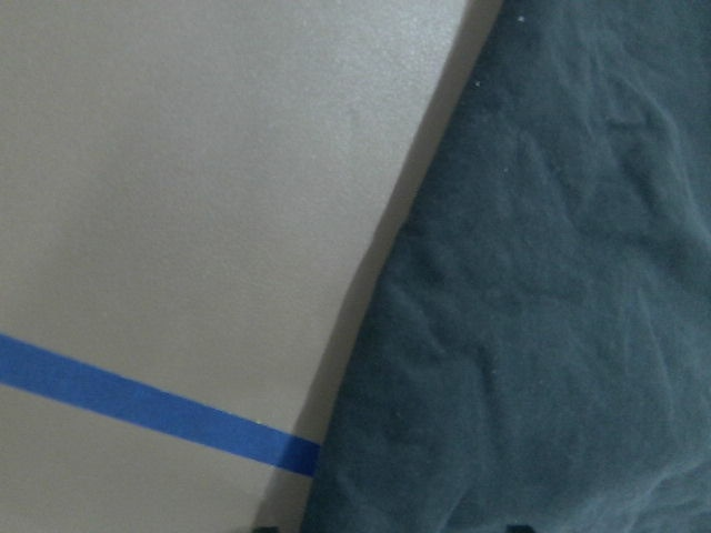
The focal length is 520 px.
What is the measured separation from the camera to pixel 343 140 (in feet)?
0.46

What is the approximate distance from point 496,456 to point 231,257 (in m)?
0.10

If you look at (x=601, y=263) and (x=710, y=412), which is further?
(x=710, y=412)

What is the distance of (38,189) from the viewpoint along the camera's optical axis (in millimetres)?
108

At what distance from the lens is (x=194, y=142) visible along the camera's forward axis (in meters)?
0.12

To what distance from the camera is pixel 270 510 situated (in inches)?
5.73

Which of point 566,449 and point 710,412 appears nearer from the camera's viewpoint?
point 566,449

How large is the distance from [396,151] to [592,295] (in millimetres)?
93

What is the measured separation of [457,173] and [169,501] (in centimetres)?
12.1

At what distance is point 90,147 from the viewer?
11.2 cm

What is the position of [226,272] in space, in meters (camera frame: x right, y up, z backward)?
(-0.033, -0.001, -0.130)

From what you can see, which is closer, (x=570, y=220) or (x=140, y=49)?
(x=140, y=49)

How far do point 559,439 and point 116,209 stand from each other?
0.502 ft

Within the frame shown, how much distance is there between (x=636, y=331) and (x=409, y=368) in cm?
9.9

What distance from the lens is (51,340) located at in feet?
0.37

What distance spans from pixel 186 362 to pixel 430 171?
8.7 centimetres

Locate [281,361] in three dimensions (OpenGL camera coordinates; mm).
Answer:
(-20, -25, -141)

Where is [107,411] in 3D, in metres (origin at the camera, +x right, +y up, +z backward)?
(-0.058, -0.033, -0.121)

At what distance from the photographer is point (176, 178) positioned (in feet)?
0.40

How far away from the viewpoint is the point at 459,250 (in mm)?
159

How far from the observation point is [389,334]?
0.15m

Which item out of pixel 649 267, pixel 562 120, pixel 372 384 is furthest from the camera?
pixel 649 267

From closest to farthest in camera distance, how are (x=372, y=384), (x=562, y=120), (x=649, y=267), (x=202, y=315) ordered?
(x=202, y=315) → (x=372, y=384) → (x=562, y=120) → (x=649, y=267)
